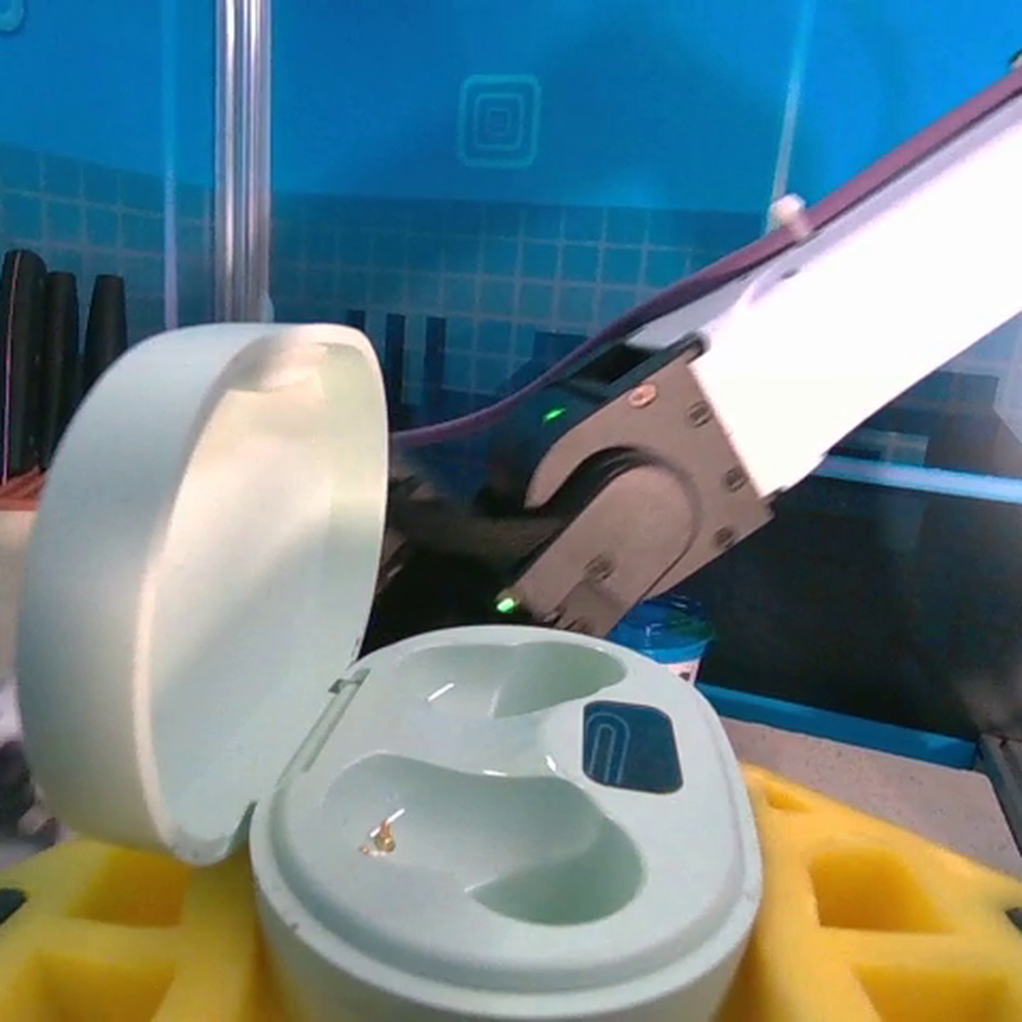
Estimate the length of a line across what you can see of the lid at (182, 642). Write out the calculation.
True size ~ 4.0 cm
Opposite edges: (132, 846), (262, 325)
Apparent size = sqrt((262 - 132)**2 + (846 - 325)**2) = 537 px
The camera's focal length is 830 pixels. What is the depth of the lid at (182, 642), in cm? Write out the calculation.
Distance from the camera = focal length * true size / apparent size = 830 * 4.0 / 537 = 6.2 cm
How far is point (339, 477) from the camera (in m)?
0.096
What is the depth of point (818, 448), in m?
0.237
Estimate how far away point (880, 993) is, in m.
0.058
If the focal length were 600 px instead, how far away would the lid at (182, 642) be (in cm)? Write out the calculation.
Distance from the camera = focal length * true size / apparent size = 600 * 4.0 / 537 = 4.5 cm
